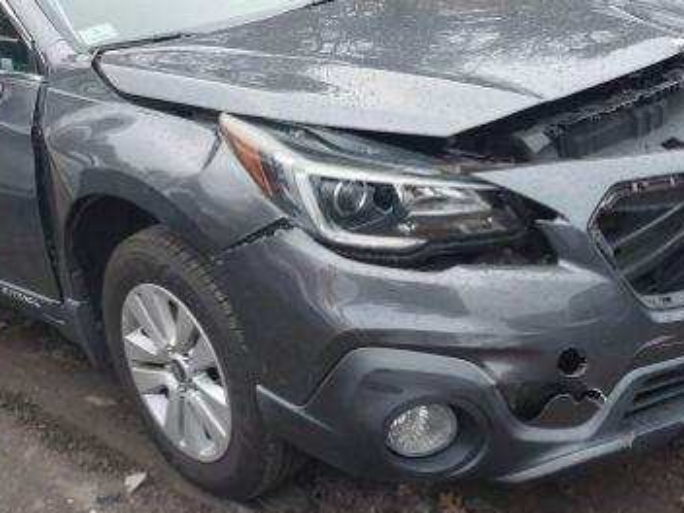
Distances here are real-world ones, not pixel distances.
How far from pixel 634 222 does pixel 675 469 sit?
78 cm

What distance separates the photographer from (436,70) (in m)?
2.64

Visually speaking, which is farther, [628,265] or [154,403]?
[154,403]

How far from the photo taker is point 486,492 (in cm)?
292

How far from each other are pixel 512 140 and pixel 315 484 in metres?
1.17

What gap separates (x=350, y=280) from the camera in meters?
2.31

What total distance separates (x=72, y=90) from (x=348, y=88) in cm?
90

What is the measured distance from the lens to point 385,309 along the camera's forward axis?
2.30 metres

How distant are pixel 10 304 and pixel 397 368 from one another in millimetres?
1813

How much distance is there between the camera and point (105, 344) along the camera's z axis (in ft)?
10.7

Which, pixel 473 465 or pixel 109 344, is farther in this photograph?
pixel 109 344

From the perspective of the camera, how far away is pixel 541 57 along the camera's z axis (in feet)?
8.88

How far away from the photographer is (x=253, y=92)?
2.59 meters

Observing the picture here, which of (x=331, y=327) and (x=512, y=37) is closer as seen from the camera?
(x=331, y=327)

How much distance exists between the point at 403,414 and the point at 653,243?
0.74 meters

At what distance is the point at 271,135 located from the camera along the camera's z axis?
2.50m

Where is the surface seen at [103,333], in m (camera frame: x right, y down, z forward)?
(-0.73, 0.23, 3.24)

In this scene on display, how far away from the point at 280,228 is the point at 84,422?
1.51 meters

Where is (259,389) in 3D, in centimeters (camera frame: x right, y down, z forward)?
(-20, 32, 257)

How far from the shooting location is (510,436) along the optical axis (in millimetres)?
2358

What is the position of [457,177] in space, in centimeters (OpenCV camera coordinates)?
(26, -18, 234)
